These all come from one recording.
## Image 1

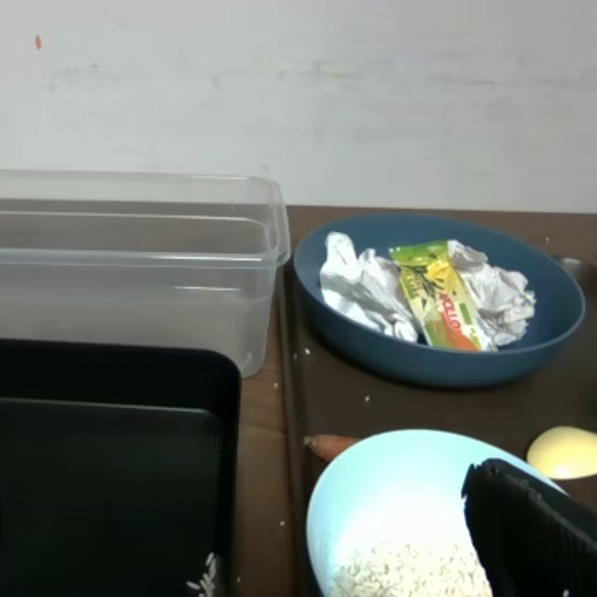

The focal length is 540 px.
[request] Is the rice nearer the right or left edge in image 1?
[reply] right
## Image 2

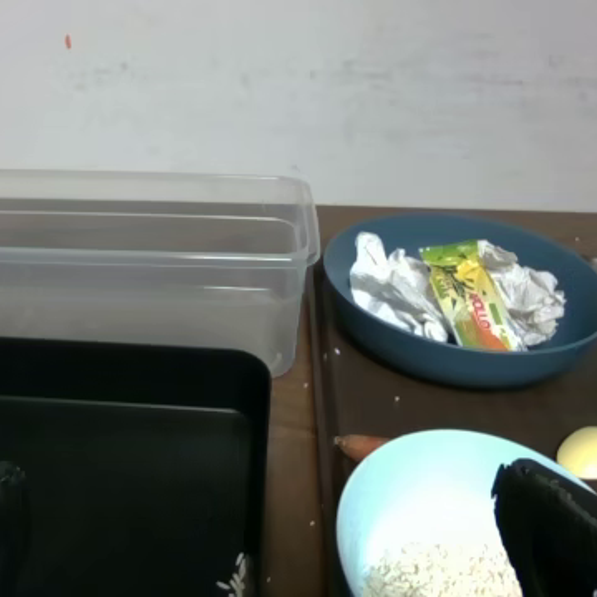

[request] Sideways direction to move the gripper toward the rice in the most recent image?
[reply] right
